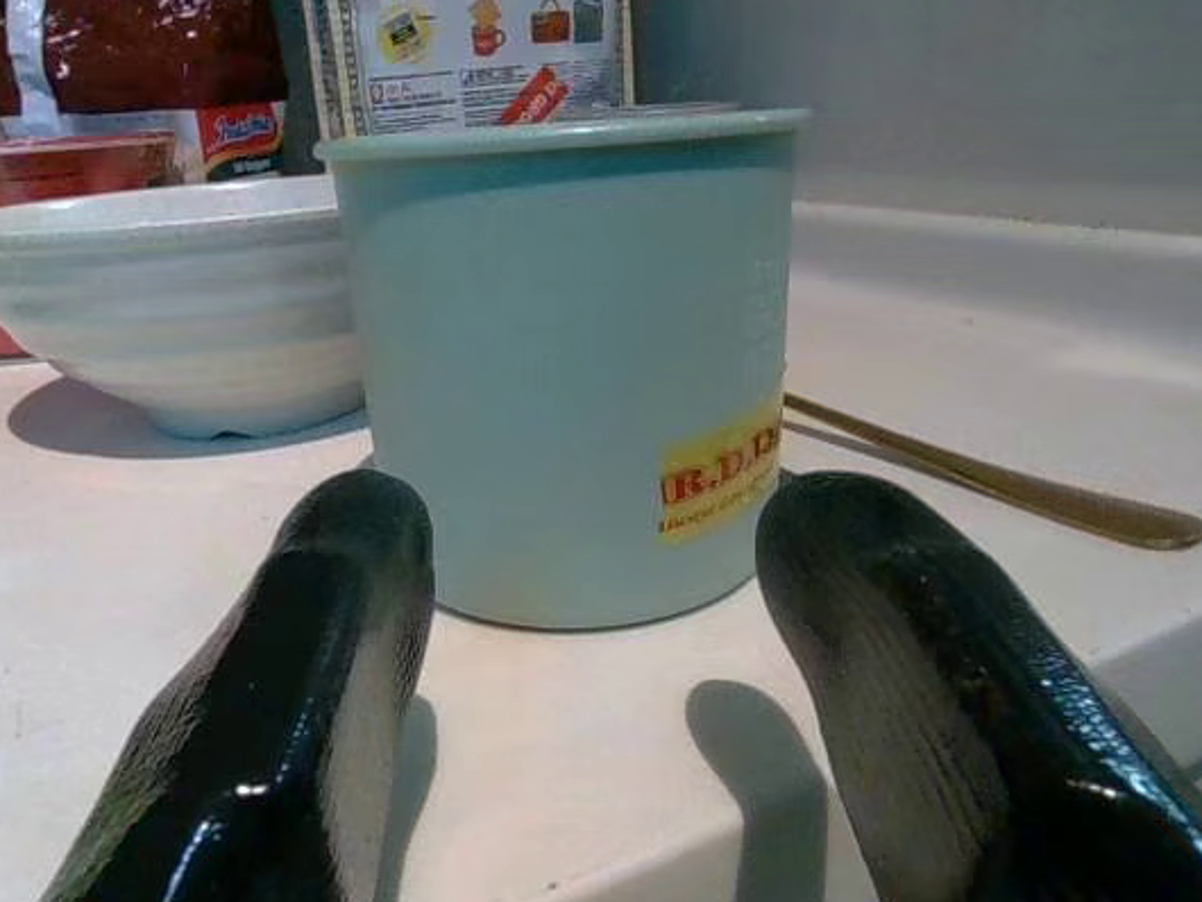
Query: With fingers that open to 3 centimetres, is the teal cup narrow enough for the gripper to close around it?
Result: No.
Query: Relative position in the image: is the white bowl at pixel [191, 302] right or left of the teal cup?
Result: Left.
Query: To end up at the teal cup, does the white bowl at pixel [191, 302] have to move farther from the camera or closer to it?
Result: Closer.
